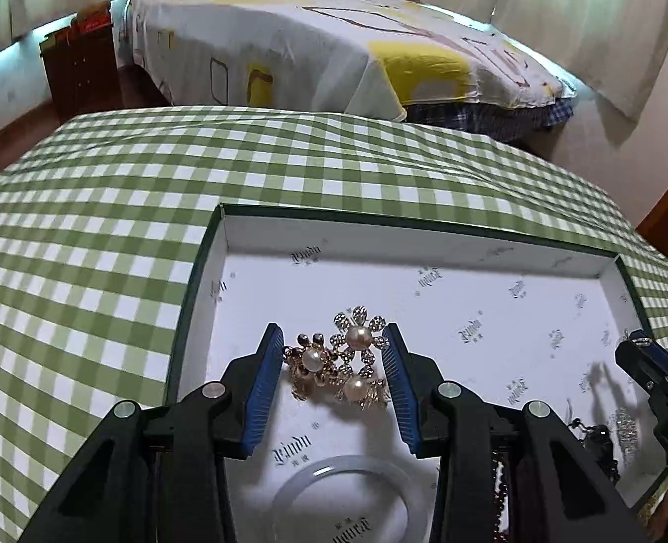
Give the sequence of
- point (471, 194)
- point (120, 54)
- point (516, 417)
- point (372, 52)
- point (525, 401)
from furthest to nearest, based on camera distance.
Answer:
point (120, 54) → point (372, 52) → point (471, 194) → point (525, 401) → point (516, 417)

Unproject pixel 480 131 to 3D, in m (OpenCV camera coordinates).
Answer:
(0.339, -0.319, 0.594)

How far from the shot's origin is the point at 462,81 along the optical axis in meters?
0.39

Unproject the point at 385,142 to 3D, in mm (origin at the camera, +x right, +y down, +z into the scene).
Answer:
(54, -133, 294)

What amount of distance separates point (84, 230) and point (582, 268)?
0.40m

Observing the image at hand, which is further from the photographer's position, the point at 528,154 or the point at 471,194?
the point at 528,154

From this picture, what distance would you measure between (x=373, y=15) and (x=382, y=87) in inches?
15.18

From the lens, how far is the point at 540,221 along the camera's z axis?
0.23 m

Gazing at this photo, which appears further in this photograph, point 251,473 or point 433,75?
point 433,75

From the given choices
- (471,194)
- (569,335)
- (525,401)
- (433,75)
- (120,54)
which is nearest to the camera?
(525,401)

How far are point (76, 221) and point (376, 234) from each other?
22.0 cm

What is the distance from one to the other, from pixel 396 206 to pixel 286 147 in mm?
109

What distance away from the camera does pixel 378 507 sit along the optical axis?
0.352 ft

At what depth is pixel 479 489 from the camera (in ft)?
0.14

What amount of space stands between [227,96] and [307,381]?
0.62 metres

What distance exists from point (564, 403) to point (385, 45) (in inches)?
16.28

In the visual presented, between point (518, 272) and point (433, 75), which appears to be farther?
point (433, 75)

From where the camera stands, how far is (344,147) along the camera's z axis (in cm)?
26.5

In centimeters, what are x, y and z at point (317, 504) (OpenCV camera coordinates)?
(-0.7, 10.2, 10.6)

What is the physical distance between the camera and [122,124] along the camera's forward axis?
0.28 meters

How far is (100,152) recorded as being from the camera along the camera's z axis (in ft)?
0.69

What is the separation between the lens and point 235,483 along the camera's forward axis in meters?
0.11

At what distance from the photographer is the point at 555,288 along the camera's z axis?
0.20 meters
